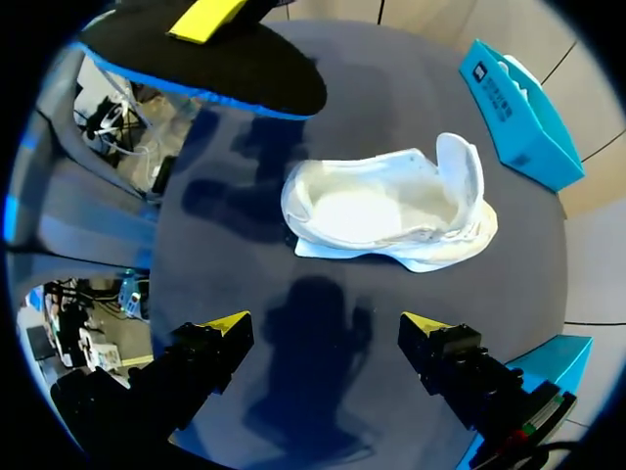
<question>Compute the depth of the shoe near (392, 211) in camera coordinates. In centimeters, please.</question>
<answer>Depth: 23.6 centimeters.</answer>
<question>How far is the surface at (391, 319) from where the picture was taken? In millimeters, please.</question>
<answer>245 millimeters or so.</answer>
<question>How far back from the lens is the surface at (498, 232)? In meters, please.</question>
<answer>Roughly 0.269 meters from the viewpoint.</answer>
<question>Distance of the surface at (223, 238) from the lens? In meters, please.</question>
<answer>About 0.261 meters.</answer>
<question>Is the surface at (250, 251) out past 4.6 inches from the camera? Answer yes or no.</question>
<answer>yes</answer>
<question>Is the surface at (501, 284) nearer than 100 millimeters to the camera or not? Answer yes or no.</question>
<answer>no</answer>
